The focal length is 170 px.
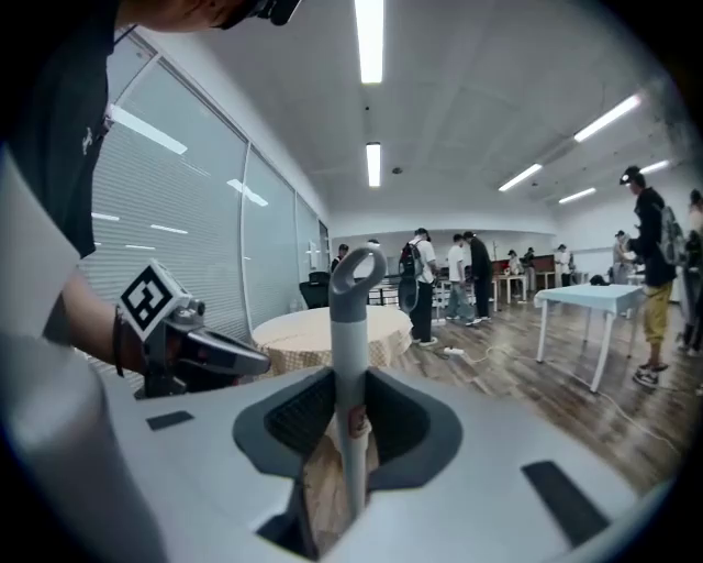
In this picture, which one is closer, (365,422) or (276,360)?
(365,422)

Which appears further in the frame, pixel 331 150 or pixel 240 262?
pixel 331 150

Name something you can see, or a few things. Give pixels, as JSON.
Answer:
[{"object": "light-topped table", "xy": [599, 295]}]

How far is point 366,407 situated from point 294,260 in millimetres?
2238

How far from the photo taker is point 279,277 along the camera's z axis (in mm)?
1719

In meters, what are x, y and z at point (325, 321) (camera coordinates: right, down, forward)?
(-0.179, 0.231, 1.035)

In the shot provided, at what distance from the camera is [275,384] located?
0.073 metres

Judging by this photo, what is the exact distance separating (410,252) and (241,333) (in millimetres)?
1972

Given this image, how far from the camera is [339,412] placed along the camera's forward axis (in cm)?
9.8

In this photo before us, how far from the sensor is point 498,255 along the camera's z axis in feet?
14.190

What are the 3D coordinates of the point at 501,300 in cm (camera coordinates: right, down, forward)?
(445.5, 45.8, 400.8)

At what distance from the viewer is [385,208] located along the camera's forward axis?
4.070 m

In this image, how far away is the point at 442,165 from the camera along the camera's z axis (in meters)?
3.128

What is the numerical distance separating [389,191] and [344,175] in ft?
4.174

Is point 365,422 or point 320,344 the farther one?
point 320,344

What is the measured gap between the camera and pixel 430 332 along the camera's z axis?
2105 mm

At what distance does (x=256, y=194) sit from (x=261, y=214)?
0.680ft

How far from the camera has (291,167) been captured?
6.690ft
